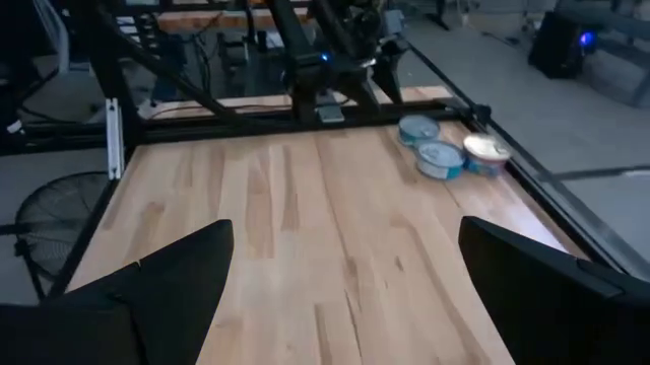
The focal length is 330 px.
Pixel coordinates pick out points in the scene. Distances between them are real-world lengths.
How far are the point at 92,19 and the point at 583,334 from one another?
0.699 metres

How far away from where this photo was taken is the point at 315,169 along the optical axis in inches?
24.91

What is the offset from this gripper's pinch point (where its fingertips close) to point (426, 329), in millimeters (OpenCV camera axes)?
(113, 160, 288)

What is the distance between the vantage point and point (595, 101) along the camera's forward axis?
107.38 inches

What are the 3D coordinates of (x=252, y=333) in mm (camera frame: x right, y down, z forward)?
(-84, 180, 391)

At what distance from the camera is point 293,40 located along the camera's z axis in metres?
0.644

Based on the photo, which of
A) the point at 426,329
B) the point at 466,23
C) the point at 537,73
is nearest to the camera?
the point at 426,329

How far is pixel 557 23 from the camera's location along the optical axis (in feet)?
9.911

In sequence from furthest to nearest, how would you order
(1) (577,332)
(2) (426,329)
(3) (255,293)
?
(3) (255,293)
(2) (426,329)
(1) (577,332)

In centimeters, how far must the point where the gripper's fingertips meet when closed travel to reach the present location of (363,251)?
38.9

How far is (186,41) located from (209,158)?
1.153 m

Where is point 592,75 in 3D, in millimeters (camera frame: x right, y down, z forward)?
(2484, -976, 3035)

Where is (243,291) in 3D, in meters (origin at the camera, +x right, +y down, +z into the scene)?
(-0.105, 0.145, 0.434)

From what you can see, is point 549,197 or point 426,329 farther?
point 549,197

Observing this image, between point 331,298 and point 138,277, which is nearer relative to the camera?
point 138,277

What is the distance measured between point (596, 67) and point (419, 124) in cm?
344.4

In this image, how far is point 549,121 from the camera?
8.165ft

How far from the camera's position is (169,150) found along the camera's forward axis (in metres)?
0.677

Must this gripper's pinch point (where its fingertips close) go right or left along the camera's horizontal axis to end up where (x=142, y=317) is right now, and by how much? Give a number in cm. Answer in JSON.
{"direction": "left", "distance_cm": 4.4}

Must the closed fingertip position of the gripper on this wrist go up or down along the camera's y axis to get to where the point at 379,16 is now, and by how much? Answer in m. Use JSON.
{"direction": "up", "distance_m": 0.245}

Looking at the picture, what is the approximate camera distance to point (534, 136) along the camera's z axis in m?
2.323

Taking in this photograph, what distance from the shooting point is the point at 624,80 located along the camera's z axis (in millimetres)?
2821

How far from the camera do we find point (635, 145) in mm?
2237

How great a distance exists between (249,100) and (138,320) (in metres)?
0.832

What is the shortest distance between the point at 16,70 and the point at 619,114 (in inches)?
197.30

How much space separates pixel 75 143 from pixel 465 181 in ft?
2.566

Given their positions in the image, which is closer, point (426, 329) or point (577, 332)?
point (577, 332)
